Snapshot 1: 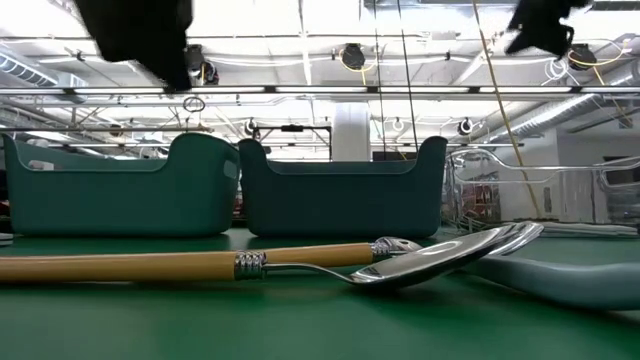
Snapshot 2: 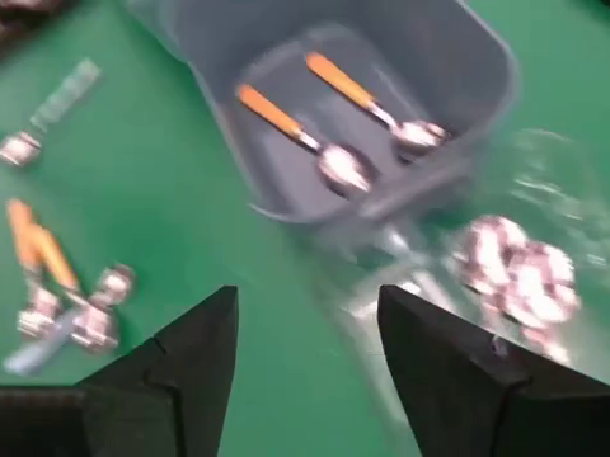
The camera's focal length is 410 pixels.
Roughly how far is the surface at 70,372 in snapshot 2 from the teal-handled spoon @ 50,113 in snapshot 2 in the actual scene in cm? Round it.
34 centimetres
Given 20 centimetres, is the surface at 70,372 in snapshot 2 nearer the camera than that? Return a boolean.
False
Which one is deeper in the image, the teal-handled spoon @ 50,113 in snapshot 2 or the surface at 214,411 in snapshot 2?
The teal-handled spoon @ 50,113 in snapshot 2
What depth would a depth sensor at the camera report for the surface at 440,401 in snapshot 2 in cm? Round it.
8 centimetres
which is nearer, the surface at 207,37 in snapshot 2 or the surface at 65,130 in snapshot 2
The surface at 207,37 in snapshot 2
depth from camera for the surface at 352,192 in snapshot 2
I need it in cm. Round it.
37 centimetres
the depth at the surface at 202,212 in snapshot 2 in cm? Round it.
40 centimetres
